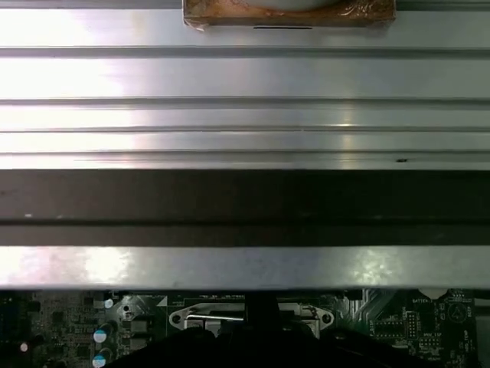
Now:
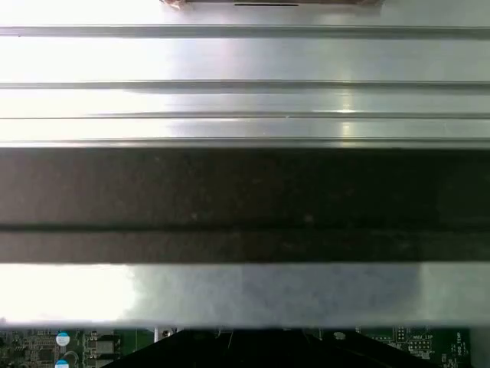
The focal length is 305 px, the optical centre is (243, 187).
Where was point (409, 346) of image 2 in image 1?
[420, 343]
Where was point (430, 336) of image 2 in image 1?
[439, 334]
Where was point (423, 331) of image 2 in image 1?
[433, 329]
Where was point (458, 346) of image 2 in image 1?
[466, 343]
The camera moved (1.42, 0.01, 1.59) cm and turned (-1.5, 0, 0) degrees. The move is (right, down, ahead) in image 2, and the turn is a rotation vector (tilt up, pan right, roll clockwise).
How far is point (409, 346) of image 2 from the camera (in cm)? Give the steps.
Same point in image 1: (420, 343)
Lens distortion: small
Without the rotation = (420, 343) rotated by (1.5, 0, 0) degrees = (418, 333)
Parallax in y = 333 - 346 = -13 px
Pixels from centre = 333 - 187 = 146 px
Depth = (focal length * move down - pixels from centre * move ahead) / parallax = (305 * 0.01 - 146 * 1.59) / (-13) = (3.05 - 232.14) / (-13) = -229.09 / (-13) = 17.6 cm
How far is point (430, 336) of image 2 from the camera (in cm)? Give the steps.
Same point in image 1: (439, 334)
Lens distortion: small
Without the rotation = (439, 334) rotated by (1.5, 0, 0) degrees = (437, 324)
Parallax in y = 324 - 336 = -12 px
Pixels from centre = 324 - 187 = 137 px
Depth = (focal length * move down - pixels from centre * move ahead) / parallax = (305 * 0.01 - 137 * 1.59) / (-12) = (3.05 - 217.83) / (-12) = -214.78 / (-12) = 17.9 cm
